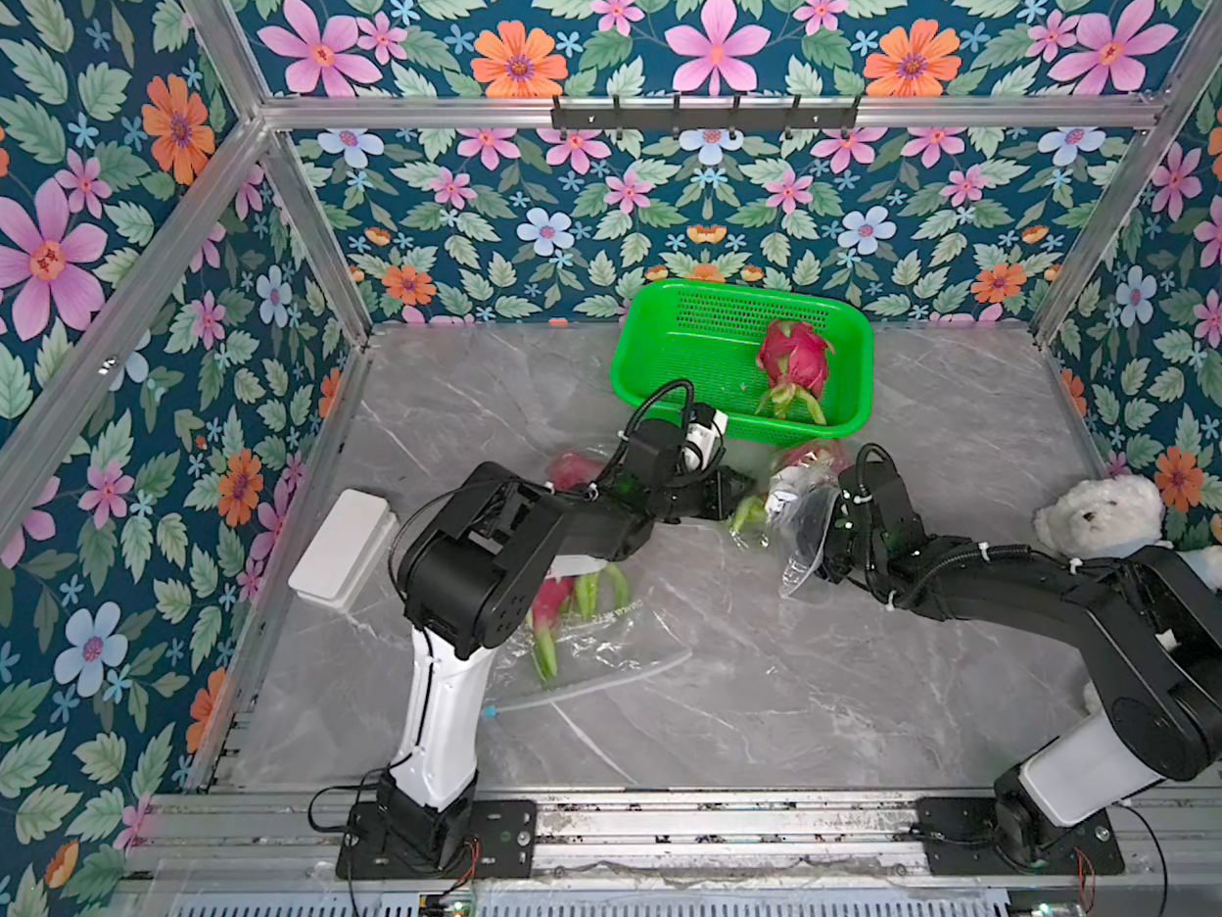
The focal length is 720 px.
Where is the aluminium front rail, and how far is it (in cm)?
(211, 869), 74.2 cm
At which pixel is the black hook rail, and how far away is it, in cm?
(732, 119), 93.2 cm
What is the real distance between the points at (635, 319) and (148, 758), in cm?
81.2
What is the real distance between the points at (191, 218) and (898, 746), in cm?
98.8
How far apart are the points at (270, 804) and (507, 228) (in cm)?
79.9
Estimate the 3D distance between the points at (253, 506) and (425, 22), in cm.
67.0
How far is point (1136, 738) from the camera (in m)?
0.47
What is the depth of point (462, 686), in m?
0.58
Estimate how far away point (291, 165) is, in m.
1.00
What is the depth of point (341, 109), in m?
0.94
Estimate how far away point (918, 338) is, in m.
1.22
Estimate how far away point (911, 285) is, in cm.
120.1
